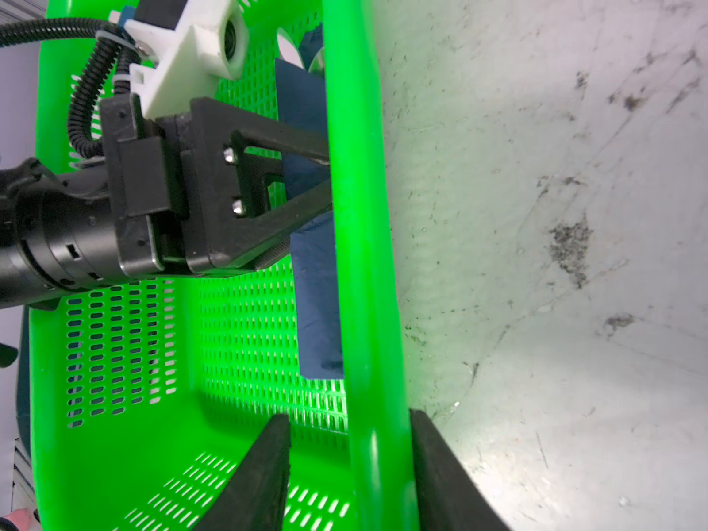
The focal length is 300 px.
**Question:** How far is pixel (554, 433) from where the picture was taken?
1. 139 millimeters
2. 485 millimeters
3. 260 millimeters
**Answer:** 1.

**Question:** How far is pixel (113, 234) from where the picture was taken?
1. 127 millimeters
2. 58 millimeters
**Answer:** 1.

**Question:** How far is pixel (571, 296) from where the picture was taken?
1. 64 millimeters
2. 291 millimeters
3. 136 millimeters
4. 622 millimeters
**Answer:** 3.

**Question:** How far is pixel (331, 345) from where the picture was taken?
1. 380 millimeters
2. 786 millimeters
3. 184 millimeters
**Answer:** 3.

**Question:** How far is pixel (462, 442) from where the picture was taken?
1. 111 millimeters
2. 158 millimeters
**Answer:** 2.

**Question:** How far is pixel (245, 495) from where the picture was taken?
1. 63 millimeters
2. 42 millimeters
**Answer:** 1.

